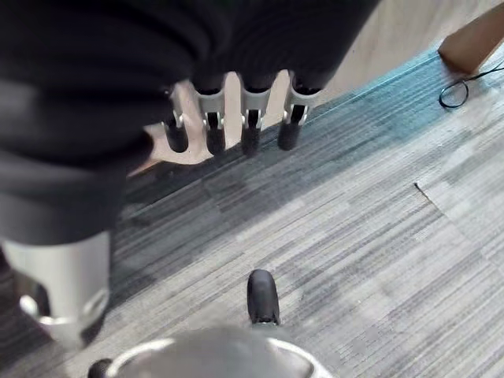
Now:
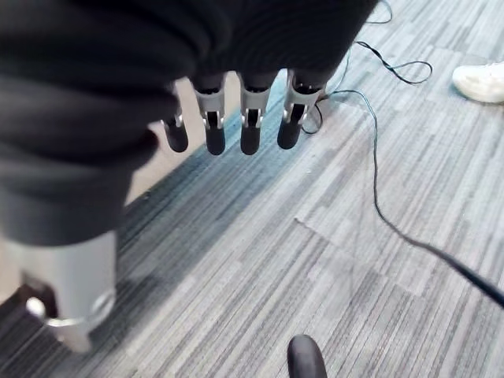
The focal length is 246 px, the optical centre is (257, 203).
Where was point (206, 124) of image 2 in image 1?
on the gripper
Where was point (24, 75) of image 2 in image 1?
out of view
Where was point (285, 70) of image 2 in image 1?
on the gripper
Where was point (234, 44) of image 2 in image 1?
on the gripper
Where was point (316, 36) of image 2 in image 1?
on the gripper
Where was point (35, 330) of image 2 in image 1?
out of view
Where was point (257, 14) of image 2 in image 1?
on the gripper
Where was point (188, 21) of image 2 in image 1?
on the gripper
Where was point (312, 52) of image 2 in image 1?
on the gripper
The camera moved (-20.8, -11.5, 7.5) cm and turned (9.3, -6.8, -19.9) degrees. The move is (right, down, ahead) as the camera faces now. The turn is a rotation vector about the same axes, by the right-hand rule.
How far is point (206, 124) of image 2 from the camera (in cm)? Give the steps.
In image 1: it moves with the camera, so can't triangulate
Depth ≈ 14.4 cm
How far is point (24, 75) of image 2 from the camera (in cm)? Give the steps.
In image 1: out of view, so can't triangulate
Depth ≈ 76.3 cm
